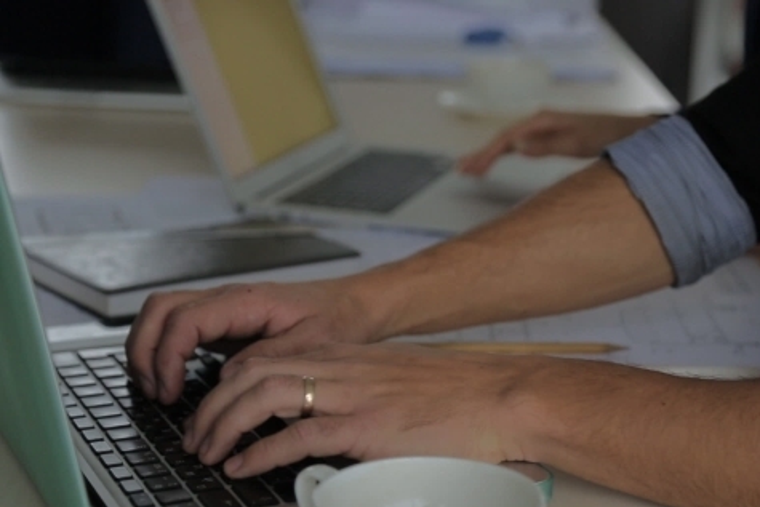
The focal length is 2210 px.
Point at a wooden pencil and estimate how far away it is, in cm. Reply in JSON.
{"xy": [527, 347], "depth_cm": 143.2}
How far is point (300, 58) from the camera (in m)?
1.945
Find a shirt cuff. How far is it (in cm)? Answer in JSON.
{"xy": [685, 197], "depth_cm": 152.8}
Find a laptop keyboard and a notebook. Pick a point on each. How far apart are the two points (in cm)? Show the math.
Laptop keyboard: pixel (159, 442), depth: about 125.4 cm
Notebook: pixel (170, 263), depth: about 158.0 cm
Difference across the image: about 10.9 cm
Depth difference = 158.0 - 125.4 = 32.6 cm
Straight-line distance = sqrt(difference across the image^2 + depth difference^2) = sqrt(10.9^2 + 32.6^2) = 34.4 cm
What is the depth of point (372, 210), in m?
1.766
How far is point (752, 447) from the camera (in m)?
1.212
